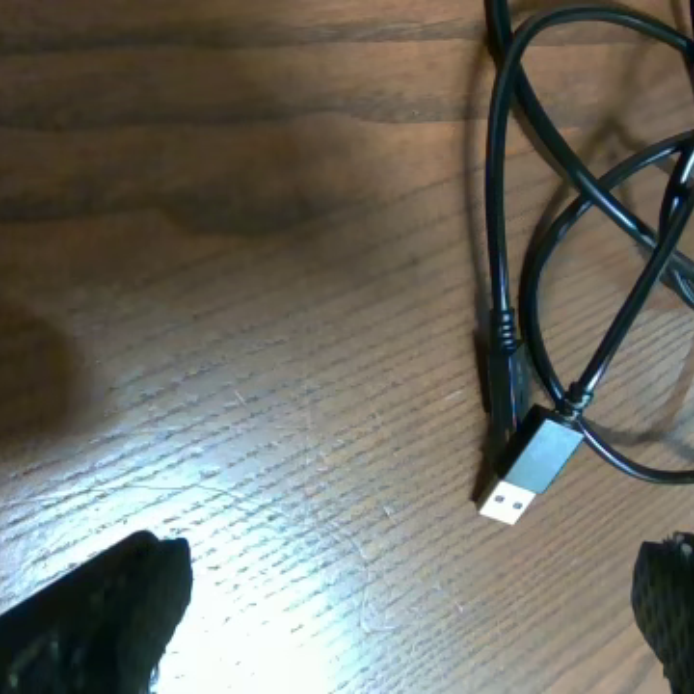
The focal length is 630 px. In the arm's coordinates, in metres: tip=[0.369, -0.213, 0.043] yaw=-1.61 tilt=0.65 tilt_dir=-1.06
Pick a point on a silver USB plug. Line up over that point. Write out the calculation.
Silver USB plug: pixel (527, 473)
Spot straight below the gripper: (282, 471)
Offset right in the image ≈ 0.063 m
Offset up in the image ≈ -0.009 m
Image right, in the arm's axes = (cos(yaw), sin(yaw)) = (cos(-1.61), sin(-1.61)) = (-0.039, -0.999)
Image up, in the arm's axes = (-sin(yaw), cos(yaw)) = (0.999, -0.039)
Move = offset right × image right + offset up × image up = 0.063 × (-0.039, -0.999) + (-0.009) × (0.999, -0.039) = (-0.011, -0.063) m
Target = tip + move = (0.369, -0.213) + (-0.011, -0.063) = (0.358, -0.276) m
Length of the move = √((-0.011)² + (-0.063)²) = 0.064 m
Lined up before the move (within 0.02 m)? 0.064 ≥ 0.02, so no
